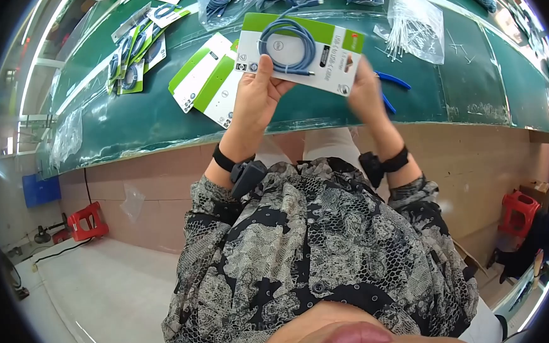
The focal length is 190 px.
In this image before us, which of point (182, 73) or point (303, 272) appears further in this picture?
point (182, 73)

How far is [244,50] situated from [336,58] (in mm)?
139

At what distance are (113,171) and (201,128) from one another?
1.546 meters

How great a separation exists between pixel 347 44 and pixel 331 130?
1.129 ft

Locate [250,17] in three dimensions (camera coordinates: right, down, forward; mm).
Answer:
(-39, -233, 222)

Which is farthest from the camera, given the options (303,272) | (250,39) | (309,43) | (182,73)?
(182,73)

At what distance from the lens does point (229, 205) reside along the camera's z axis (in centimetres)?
34.6

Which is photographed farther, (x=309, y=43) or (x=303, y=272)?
(x=309, y=43)

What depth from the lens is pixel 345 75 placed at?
237mm

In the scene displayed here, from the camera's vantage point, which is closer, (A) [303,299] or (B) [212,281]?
(A) [303,299]

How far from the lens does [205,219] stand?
12.28 inches

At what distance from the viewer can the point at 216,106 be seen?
39.5cm

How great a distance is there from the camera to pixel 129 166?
4.192ft

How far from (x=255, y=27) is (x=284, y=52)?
0.204 ft

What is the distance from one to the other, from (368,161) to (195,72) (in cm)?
42.9

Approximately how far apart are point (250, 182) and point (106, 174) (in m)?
1.835

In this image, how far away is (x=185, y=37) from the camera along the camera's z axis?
0.402 m

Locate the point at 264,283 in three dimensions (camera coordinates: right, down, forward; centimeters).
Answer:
(-1.1, 11.5, 17.5)

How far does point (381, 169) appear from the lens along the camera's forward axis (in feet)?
1.064

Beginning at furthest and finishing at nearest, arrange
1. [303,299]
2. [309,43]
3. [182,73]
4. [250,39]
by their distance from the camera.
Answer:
[182,73] → [250,39] → [309,43] → [303,299]

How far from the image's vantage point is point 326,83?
249mm

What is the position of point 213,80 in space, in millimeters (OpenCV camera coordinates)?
(-137, -200, 379)

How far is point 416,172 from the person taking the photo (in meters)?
0.290
